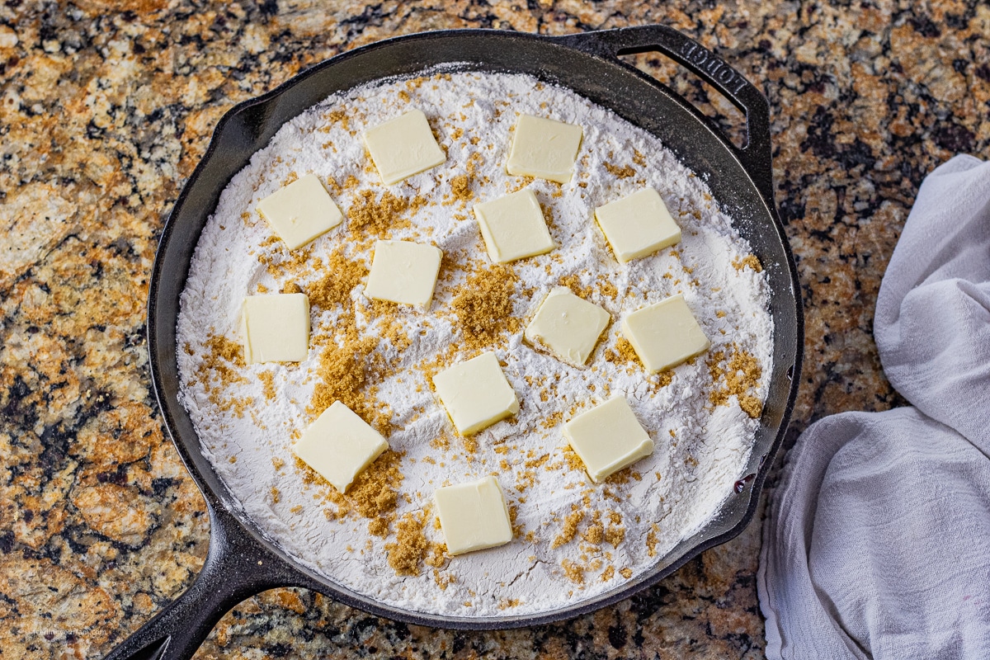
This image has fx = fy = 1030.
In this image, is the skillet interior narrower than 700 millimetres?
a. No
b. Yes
b.
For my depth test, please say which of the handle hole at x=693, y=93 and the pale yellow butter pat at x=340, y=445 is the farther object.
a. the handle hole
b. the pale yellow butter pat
a.
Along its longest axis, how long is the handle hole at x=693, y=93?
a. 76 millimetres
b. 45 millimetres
a.
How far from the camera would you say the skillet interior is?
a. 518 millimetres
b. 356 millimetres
a.
